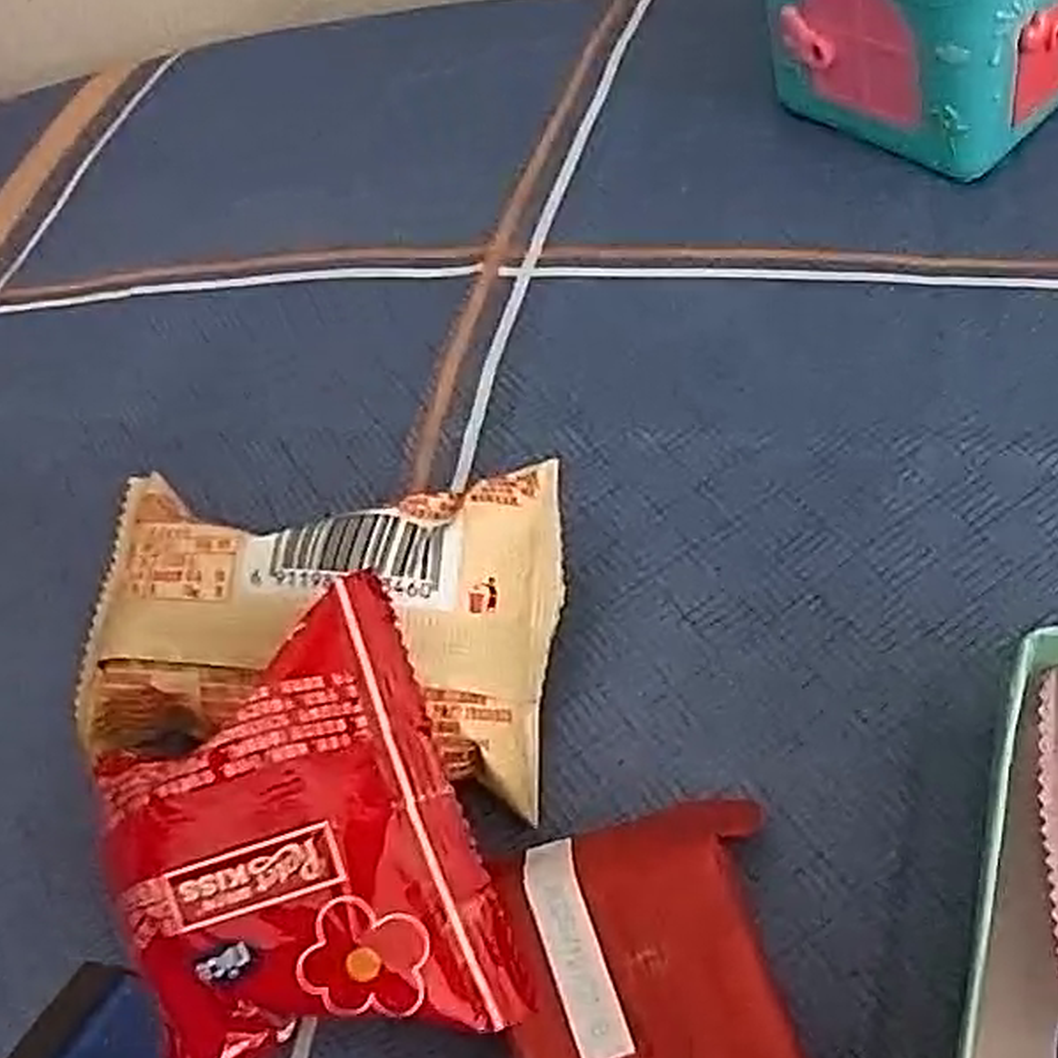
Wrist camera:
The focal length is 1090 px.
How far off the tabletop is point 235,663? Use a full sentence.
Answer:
Point 235,663 is 3.4 cm above the tabletop.
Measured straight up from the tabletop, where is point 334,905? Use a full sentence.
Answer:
Measured up from the tabletop, point 334,905 is at 3.8 cm.
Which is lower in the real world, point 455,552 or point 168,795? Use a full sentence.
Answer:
Of point 455,552 and point 168,795, point 455,552 is lower.
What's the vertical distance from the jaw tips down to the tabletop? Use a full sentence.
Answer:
To bring its tips level with the tabletop, the hand must descend 5.2 cm.
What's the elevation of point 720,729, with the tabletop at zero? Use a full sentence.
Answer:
Measured up from the tabletop, point 720,729 is at 0.0 cm.
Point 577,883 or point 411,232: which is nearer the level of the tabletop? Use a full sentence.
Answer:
Of point 577,883 and point 411,232, point 411,232 is lower.
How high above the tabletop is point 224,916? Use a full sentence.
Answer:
Point 224,916 is 4.1 cm above the tabletop.
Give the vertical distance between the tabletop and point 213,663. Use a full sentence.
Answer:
Measured up from the tabletop, point 213,663 is at 3.4 cm.
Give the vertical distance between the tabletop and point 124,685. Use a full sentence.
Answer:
Measured up from the tabletop, point 124,685 is at 2.9 cm.
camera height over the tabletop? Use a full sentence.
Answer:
The lens's height over the tabletop is 18.2 cm.
